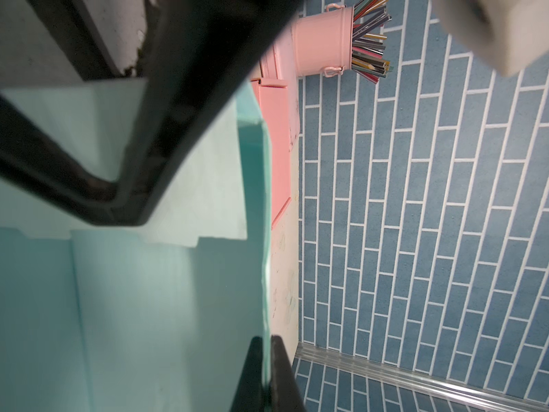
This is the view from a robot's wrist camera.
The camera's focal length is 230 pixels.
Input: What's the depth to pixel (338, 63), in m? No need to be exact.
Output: Roughly 0.45m from the viewpoint.
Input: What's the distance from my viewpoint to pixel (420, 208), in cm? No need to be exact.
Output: Close to 58cm.
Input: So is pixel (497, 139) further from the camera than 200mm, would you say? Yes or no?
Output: yes
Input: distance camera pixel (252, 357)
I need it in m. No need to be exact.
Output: Close to 0.08m.
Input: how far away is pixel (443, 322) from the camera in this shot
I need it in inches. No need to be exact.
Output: Close to 25in.
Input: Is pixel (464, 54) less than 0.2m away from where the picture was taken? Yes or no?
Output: no
